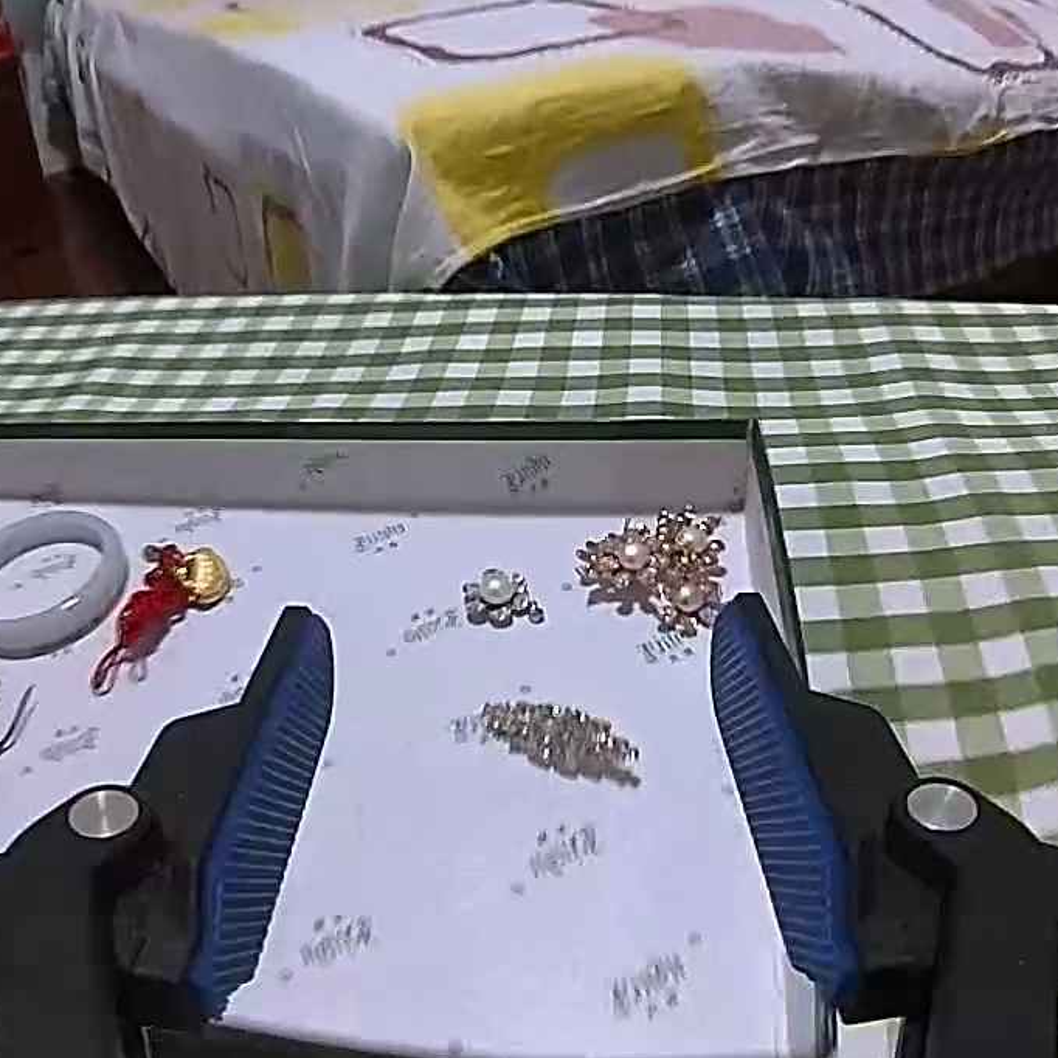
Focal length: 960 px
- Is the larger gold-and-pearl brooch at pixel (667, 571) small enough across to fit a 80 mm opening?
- yes
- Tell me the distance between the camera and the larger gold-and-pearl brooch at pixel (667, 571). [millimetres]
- about 288 mm
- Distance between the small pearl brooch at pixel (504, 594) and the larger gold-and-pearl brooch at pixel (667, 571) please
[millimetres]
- about 50 mm
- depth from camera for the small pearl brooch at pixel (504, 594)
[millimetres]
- about 287 mm
